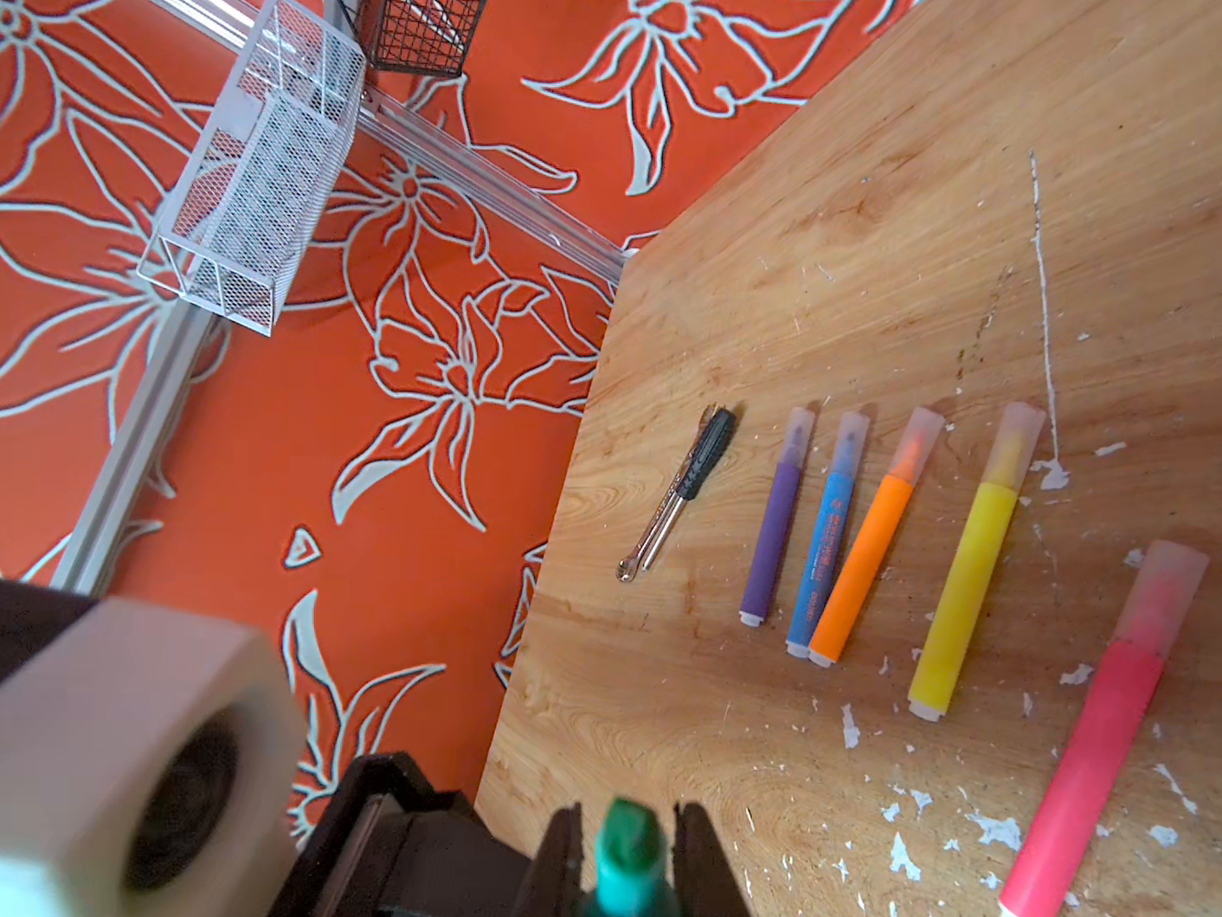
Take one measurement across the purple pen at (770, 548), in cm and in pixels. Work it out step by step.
Real size ≈ 13.5 cm
Opposite edges: (751, 625), (805, 409)
Apparent size = sqrt((805 - 751)^2 + (625 - 409)^2) = 223 px
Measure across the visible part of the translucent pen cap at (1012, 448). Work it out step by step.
Real size ≈ 3.6 cm
Opposite edges: (999, 485), (1028, 404)
Apparent size = sqrt((1028 - 999)^2 + (485 - 404)^2) = 86 px
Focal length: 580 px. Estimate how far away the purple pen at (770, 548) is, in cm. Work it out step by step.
Distance = focal length * real size / apparent size = 580 * 13.5 / 223 = 35.1 cm
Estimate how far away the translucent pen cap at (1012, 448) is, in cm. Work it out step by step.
Distance = focal length * real size / apparent size = 580 * 3.6 / 86 = 24.3 cm
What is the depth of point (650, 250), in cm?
74.6
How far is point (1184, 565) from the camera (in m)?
0.192
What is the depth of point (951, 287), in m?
0.320
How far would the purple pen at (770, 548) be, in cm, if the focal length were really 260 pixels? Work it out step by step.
Distance = focal length * real size / apparent size = 260 * 13.5 / 223 = 15.7 cm
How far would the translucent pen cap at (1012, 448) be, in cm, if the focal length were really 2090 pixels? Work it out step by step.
Distance = focal length * real size / apparent size = 2090 * 3.6 / 86 = 87.5 cm
